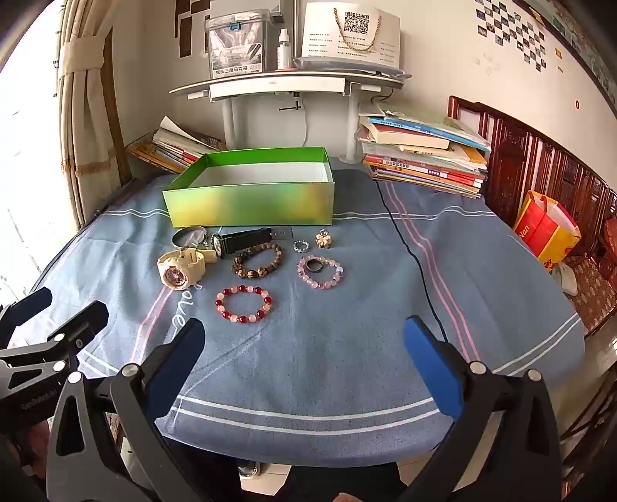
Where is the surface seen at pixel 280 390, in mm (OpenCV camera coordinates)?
(-21, 119, 179)

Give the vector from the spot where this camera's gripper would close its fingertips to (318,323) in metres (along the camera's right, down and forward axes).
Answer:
(0.013, 0.037, 0.105)

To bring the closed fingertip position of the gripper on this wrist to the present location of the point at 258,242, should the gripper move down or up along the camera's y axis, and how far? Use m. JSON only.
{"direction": "up", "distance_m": 0.049}

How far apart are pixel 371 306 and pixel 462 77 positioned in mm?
787

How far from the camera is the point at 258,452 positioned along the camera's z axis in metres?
0.133

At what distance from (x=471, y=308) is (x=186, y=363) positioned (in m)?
0.298

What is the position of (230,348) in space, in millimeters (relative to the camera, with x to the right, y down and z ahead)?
(-72, 94, 208)

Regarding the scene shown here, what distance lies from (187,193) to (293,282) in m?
0.215

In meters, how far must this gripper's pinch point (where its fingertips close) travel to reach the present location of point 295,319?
0.115

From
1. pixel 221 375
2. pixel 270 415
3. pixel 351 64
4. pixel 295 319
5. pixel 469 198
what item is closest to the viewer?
pixel 270 415

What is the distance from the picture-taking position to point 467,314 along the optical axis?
0.747ft

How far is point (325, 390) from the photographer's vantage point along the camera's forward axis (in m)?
0.178

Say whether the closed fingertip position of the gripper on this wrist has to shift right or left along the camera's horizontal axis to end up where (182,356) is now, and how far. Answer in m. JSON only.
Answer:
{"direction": "left", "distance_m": 0.050}

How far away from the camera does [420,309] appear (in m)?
0.241

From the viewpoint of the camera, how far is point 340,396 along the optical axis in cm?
17.4

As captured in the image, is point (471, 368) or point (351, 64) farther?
point (351, 64)

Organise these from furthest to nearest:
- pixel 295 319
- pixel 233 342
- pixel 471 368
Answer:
pixel 295 319 > pixel 233 342 > pixel 471 368

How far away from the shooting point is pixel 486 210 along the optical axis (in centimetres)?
42.5

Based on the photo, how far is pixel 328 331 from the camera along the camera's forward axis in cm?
22.6

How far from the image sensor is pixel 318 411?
164 millimetres

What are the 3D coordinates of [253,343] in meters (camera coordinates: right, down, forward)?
(-0.050, 0.089, 0.215)

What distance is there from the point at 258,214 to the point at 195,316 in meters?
0.182

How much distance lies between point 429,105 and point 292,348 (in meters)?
0.755

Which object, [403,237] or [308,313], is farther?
[403,237]

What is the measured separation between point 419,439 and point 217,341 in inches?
8.27

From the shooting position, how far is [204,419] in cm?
15.0
